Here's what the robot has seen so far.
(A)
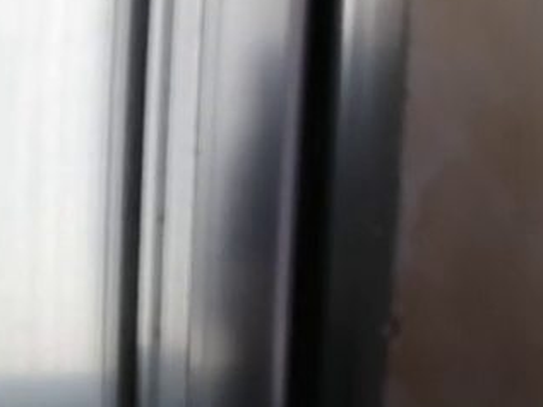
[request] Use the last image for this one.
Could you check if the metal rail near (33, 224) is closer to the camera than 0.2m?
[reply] yes
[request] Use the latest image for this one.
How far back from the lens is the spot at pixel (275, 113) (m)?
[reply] about 0.089m
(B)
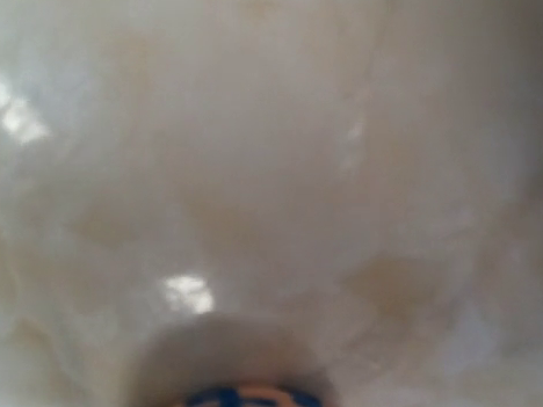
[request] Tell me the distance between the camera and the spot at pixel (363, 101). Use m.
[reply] about 0.092m
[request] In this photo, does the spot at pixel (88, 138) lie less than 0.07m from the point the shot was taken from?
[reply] no
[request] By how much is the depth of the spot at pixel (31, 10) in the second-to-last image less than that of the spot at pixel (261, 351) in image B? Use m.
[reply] 0.023m
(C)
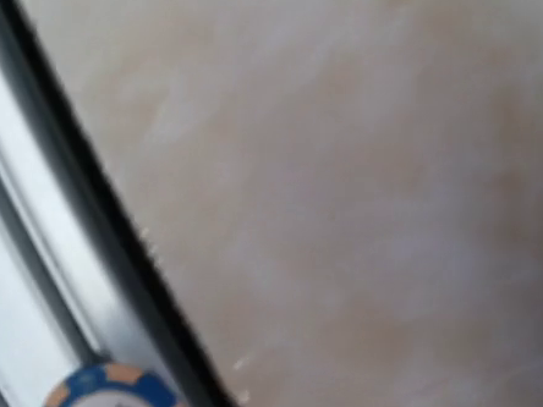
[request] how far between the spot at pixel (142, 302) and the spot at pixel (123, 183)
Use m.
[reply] about 0.030m
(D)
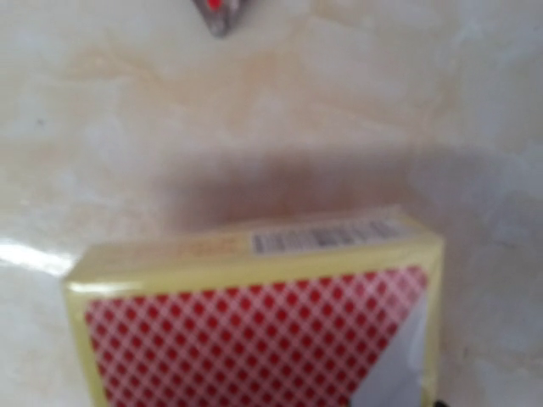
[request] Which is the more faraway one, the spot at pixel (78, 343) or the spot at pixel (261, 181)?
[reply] the spot at pixel (261, 181)
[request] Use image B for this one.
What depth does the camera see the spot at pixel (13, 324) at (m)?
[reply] about 0.101m
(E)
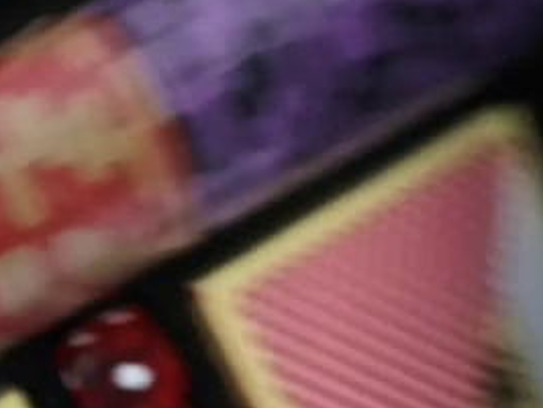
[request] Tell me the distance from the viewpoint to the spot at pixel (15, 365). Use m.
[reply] about 0.155m
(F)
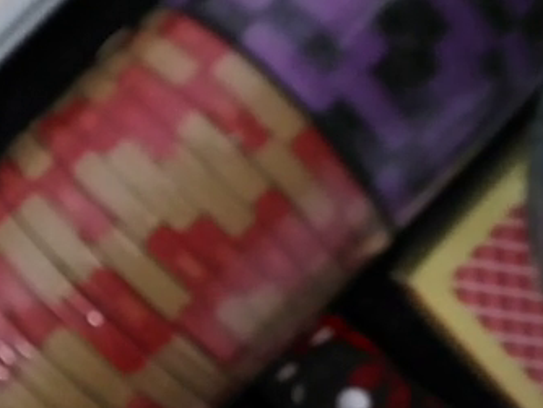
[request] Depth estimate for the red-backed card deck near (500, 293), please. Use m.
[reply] about 0.104m
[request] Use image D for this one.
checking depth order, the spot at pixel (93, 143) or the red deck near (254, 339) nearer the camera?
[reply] the red deck near (254, 339)
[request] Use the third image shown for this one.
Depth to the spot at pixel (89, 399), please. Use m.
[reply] about 0.150m
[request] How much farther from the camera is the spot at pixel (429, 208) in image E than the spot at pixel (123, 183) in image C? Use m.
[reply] 0.023m
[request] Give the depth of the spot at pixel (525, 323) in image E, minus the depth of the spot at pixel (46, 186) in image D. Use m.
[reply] 0.075m
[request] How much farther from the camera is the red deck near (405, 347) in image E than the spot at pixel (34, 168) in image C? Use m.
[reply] 0.023m
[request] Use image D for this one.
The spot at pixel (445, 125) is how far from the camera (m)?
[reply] about 0.100m
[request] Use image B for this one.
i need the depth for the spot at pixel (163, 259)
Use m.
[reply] about 0.099m
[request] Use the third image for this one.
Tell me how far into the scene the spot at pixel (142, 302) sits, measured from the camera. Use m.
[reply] about 0.151m
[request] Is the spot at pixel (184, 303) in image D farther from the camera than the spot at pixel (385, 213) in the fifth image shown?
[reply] no
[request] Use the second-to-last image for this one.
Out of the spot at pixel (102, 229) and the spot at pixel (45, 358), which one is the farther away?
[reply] the spot at pixel (45, 358)
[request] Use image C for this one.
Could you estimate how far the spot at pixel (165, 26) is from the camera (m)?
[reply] about 0.150m
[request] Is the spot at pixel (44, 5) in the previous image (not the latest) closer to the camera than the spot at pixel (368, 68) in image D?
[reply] no
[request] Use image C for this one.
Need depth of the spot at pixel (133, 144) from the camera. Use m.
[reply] about 0.151m
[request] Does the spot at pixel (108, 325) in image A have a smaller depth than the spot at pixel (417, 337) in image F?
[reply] yes
